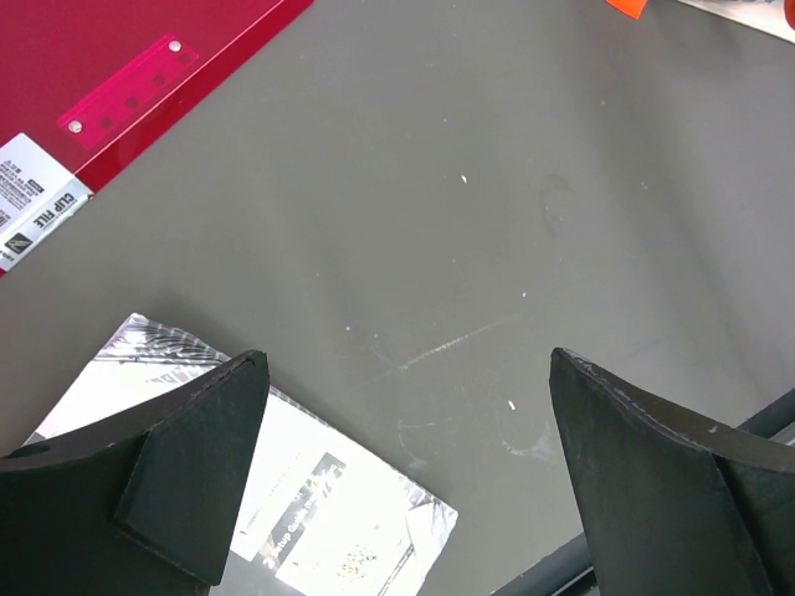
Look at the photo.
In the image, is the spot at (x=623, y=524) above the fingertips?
No

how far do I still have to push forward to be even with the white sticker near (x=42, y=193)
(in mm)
About 159 mm

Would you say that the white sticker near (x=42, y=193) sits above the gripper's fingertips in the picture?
Yes

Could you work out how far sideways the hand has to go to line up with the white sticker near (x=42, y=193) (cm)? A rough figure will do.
23 cm left

